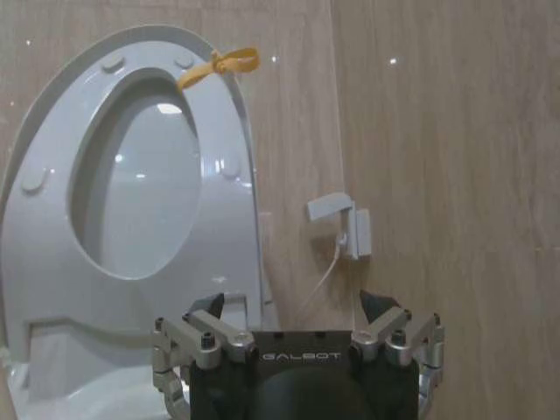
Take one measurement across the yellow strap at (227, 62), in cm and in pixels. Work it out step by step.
True size ≈ 14.0 cm
Opposite edges: (183, 74), (257, 54)
Size in the image = √((257 − 183)² + (74 − 54)²) = 77 px
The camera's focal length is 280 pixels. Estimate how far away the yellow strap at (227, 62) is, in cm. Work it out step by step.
Distance = focal length × true size / size in the image = 280 × 14.0 / 77 = 50.9 cm
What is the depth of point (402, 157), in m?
0.523
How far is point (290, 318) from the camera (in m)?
0.775
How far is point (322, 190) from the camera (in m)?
0.806
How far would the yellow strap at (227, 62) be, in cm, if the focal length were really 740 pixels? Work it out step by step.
Distance = focal length × true size / size in the image = 740 × 14.0 / 77 = 134.5 cm
